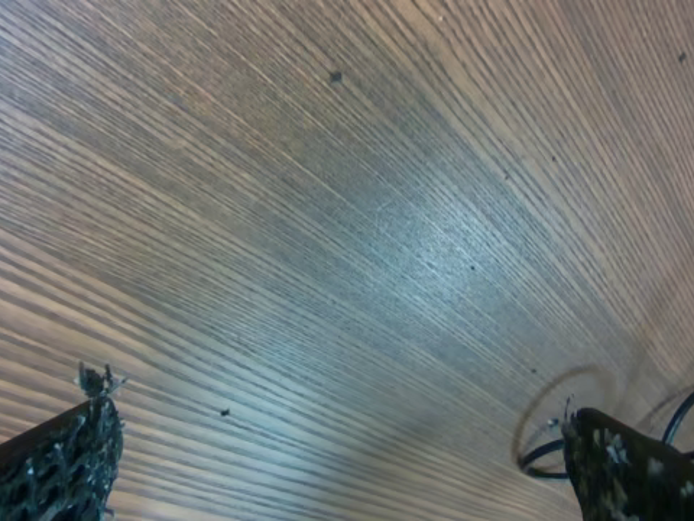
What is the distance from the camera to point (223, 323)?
18.4 cm

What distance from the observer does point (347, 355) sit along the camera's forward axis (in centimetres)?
21.4

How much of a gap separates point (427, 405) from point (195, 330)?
0.13m

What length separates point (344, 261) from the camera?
0.19 meters

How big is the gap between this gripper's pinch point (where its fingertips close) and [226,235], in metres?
0.09

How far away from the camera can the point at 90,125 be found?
0.13m

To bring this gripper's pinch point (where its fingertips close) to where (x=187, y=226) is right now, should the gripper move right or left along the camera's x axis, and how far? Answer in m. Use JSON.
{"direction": "left", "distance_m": 0.054}

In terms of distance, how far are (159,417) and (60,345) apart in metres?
0.05

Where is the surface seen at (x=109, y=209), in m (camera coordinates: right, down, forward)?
(-0.075, -0.016, 0.148)

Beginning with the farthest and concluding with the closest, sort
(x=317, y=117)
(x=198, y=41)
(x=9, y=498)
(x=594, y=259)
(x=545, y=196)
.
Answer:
(x=594, y=259) > (x=545, y=196) > (x=317, y=117) > (x=198, y=41) > (x=9, y=498)

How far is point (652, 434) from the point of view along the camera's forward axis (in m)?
0.36

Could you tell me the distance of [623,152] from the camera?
0.656 ft

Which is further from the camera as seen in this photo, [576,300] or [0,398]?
[576,300]

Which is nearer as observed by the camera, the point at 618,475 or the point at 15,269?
the point at 618,475

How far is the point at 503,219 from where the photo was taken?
0.20 meters

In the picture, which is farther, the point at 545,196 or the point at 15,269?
the point at 545,196

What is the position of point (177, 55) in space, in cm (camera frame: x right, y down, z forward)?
(-4.8, -5.7, 13.1)

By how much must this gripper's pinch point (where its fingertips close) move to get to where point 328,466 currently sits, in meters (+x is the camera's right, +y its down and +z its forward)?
(-0.010, 0.078, 0.159)

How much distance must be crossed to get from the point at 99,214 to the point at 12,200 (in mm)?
23

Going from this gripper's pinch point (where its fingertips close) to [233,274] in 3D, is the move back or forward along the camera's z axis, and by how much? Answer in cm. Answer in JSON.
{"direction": "forward", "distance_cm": 7.9}

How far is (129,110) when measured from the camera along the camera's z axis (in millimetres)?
135

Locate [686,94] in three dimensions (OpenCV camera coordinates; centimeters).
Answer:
(14.2, -6.9, 19.3)

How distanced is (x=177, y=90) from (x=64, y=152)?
1.47 inches

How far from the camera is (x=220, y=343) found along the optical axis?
0.19m

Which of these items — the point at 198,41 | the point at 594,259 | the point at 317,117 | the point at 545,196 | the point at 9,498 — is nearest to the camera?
the point at 9,498

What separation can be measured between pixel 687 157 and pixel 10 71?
0.26 metres

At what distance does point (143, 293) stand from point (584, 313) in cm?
21.9
